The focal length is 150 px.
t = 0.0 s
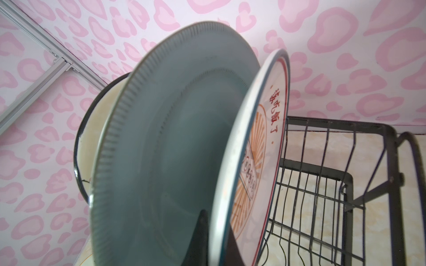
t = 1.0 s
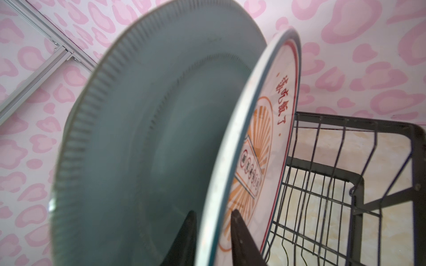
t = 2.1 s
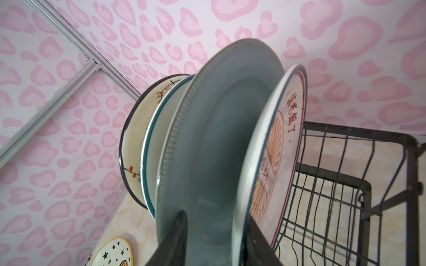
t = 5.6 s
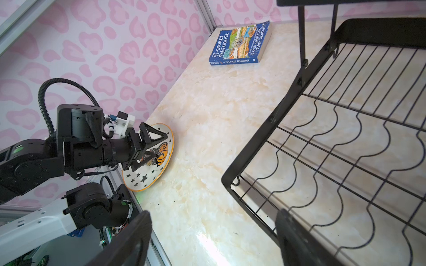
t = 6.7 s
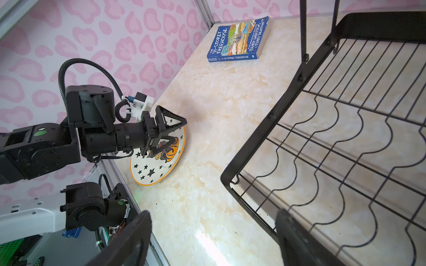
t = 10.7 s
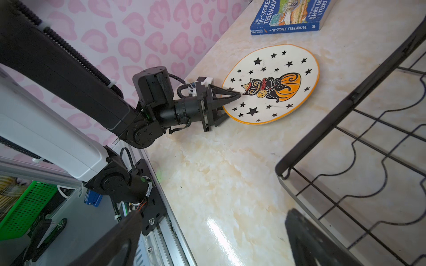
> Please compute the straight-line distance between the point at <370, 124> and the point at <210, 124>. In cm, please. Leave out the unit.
28.3
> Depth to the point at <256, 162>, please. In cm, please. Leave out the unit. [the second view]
14.7
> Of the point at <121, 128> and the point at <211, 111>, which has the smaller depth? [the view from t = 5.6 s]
point at <121, 128>
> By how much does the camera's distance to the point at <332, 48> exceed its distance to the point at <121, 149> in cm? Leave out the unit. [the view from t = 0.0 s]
21.9
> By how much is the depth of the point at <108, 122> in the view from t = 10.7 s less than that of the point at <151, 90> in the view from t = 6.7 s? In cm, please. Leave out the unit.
42.3
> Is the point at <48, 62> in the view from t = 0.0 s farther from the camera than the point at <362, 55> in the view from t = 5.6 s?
Yes.
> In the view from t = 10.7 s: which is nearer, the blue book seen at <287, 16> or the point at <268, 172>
point at <268, 172>
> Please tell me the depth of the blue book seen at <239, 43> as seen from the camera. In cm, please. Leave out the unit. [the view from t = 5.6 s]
51.2
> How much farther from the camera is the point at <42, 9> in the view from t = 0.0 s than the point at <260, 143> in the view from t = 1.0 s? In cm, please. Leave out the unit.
28.5
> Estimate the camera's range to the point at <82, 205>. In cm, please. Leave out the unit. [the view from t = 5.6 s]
32.1
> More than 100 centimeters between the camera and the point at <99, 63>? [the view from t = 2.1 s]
No.
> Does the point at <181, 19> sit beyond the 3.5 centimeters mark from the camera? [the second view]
Yes.
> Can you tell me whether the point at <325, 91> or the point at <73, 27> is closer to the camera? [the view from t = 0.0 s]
point at <325, 91>
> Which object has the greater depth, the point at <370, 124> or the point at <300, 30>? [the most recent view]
point at <300, 30>
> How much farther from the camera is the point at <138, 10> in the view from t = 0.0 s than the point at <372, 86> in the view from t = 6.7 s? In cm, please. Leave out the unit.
7.3
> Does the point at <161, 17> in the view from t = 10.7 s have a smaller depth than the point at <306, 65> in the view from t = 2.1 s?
No.
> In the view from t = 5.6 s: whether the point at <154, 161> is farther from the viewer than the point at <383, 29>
Yes.
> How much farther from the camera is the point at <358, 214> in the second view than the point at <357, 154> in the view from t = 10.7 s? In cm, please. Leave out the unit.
3.5
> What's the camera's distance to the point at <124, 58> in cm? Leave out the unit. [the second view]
5.2
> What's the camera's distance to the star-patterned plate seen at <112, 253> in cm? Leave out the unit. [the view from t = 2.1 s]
53.8
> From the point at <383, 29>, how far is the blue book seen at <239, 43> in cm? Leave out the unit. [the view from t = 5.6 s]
34.0
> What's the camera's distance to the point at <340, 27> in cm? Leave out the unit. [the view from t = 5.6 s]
30.4
